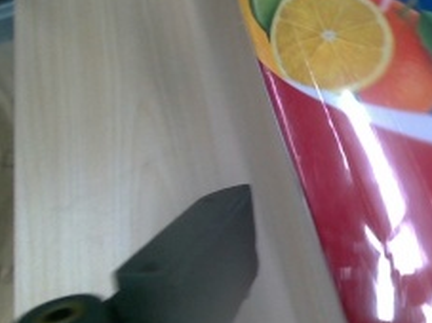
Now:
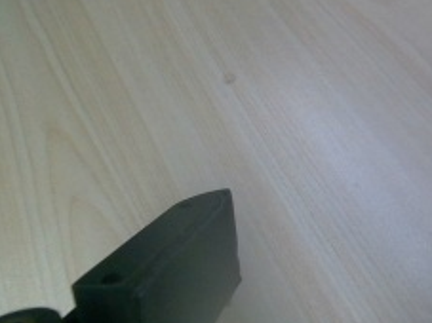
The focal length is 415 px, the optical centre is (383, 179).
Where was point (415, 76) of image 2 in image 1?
hidden
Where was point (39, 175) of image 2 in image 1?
[126, 139]
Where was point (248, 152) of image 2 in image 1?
[279, 160]
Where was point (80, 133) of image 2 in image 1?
[161, 113]
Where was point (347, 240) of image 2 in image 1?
hidden
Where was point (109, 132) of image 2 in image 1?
[182, 117]
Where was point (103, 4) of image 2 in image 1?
[200, 8]
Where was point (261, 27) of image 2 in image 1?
hidden
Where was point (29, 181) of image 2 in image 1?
[118, 142]
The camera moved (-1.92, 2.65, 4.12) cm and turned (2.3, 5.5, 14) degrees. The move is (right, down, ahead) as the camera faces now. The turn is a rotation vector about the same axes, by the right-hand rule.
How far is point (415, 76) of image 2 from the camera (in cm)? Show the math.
Match in image 1: hidden, so can't triangulate
Estimated depth ≈ 18.9 cm
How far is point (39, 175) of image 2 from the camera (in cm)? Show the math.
Match in image 1: (126, 139)
Lens distortion: too large to triangulate
Estimated depth ≈ 17.5 cm
